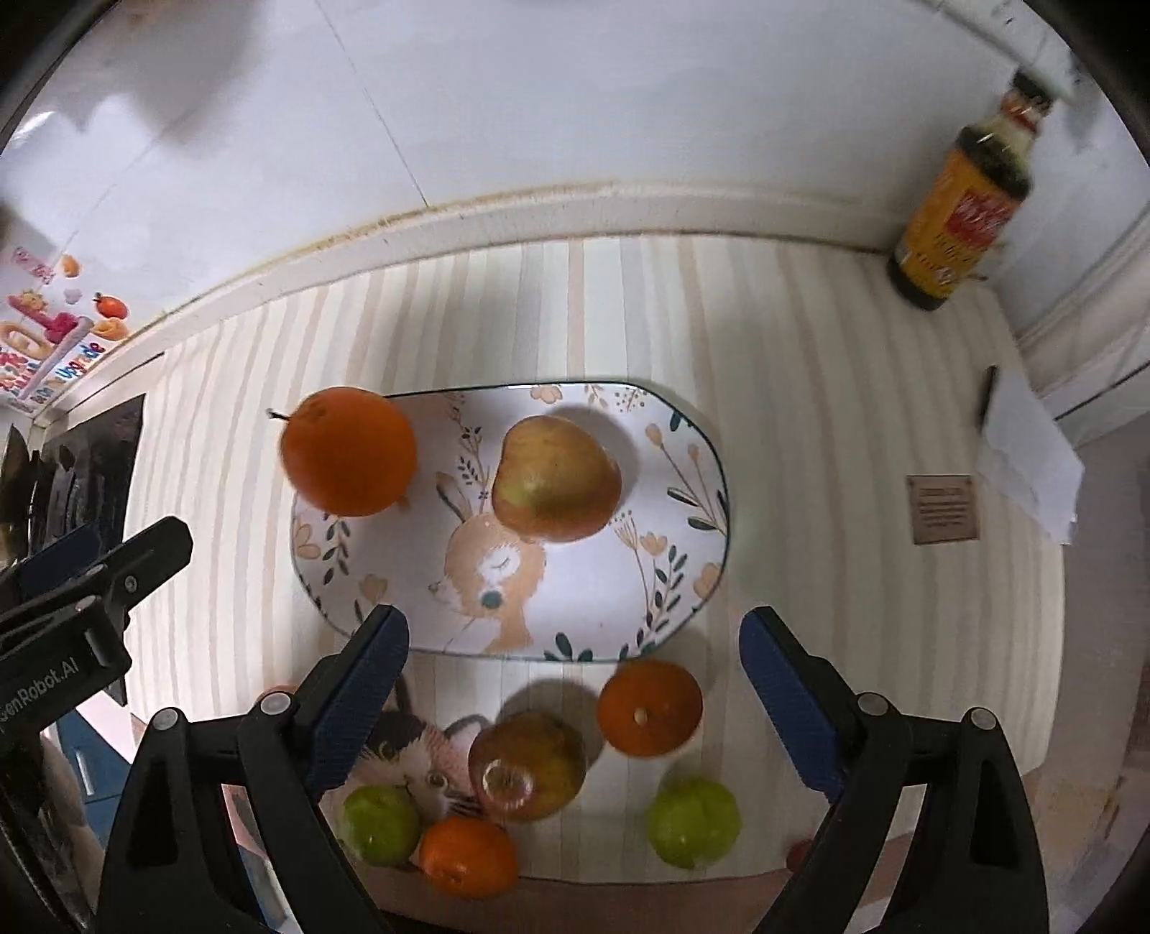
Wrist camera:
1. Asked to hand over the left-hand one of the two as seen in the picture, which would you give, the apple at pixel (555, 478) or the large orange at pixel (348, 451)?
The large orange
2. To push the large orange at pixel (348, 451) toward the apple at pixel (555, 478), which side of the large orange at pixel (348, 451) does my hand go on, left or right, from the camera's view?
Left
